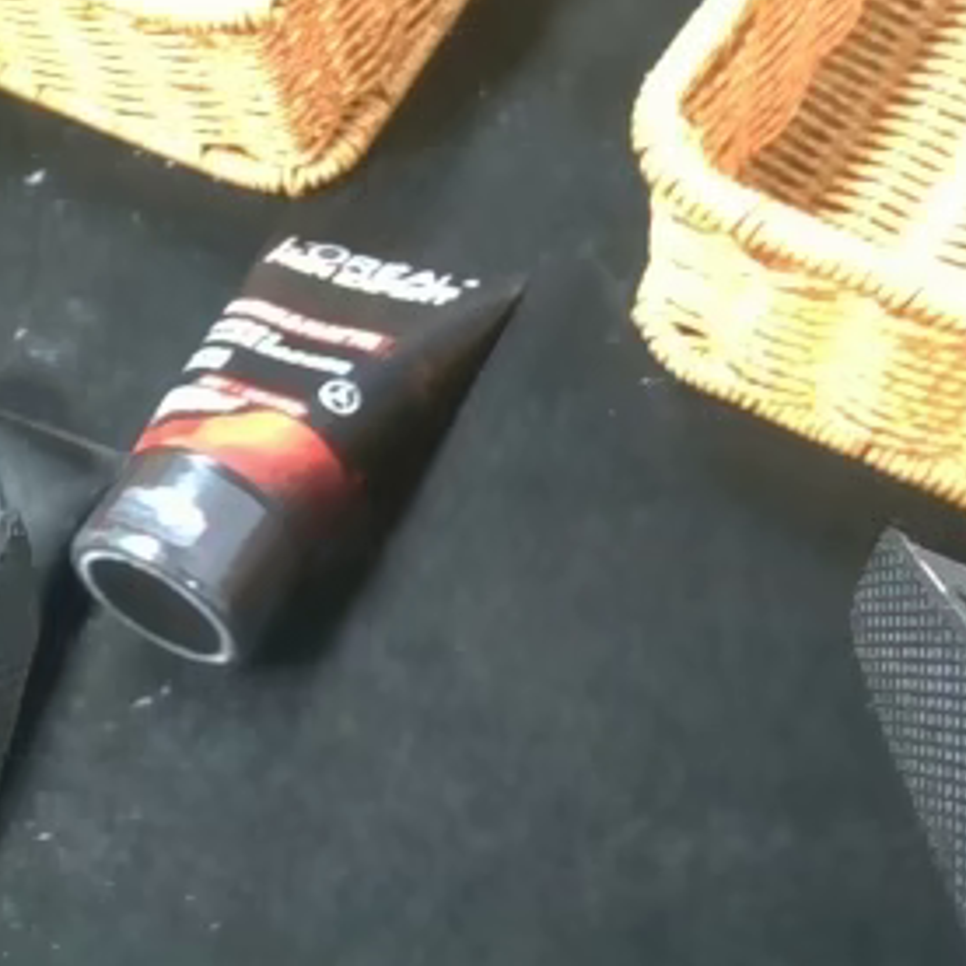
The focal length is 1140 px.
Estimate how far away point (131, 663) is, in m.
0.293
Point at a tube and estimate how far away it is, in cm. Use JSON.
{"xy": [334, 365], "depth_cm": 27.7}
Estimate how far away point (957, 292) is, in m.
0.203
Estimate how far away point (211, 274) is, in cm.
32.9
